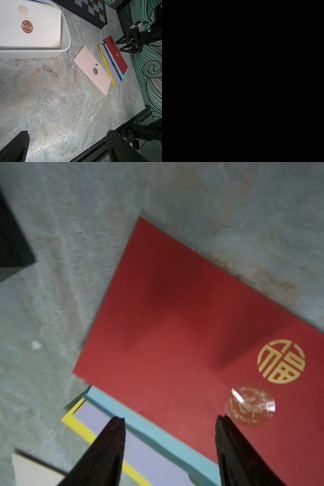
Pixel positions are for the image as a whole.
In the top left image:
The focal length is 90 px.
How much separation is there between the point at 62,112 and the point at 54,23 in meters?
0.268

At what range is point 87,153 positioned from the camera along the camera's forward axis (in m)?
0.319

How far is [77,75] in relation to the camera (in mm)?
370

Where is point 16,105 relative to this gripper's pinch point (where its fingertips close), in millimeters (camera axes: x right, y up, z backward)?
(-157, -10, -122)

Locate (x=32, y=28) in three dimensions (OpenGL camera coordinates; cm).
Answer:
(-13.9, 13.9, -24.2)

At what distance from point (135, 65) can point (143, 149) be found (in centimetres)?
51.2

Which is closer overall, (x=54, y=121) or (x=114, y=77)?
(x=54, y=121)

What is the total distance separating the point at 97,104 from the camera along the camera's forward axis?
402 millimetres

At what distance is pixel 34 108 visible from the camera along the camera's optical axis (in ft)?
0.792

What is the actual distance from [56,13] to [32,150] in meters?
0.373

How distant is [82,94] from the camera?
1.196ft

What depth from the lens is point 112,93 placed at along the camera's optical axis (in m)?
0.489

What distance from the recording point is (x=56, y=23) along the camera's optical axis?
0.931 ft

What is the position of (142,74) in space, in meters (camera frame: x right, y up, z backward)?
(0.440, 0.045, -0.732)

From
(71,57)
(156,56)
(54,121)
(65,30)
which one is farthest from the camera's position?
(156,56)

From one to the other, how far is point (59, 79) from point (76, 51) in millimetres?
148

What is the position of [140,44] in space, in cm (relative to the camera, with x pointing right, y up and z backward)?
(27.7, 16.0, -47.7)

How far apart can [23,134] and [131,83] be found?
2.203 ft

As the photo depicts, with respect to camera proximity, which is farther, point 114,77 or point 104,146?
point 114,77

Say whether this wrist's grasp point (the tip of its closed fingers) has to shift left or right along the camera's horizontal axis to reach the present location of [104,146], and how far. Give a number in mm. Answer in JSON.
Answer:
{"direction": "right", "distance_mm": 106}

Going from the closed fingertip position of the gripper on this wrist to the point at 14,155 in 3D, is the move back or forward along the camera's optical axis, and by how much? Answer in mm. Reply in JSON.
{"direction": "back", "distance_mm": 30}

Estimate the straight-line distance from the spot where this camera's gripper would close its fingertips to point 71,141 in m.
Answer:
0.241

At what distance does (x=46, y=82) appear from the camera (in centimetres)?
28.1

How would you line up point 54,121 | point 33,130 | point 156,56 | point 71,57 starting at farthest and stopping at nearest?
point 156,56 → point 71,57 → point 54,121 → point 33,130

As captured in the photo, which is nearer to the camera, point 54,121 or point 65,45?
point 54,121

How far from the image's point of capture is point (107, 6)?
66.5cm

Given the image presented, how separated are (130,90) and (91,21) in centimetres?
44.5
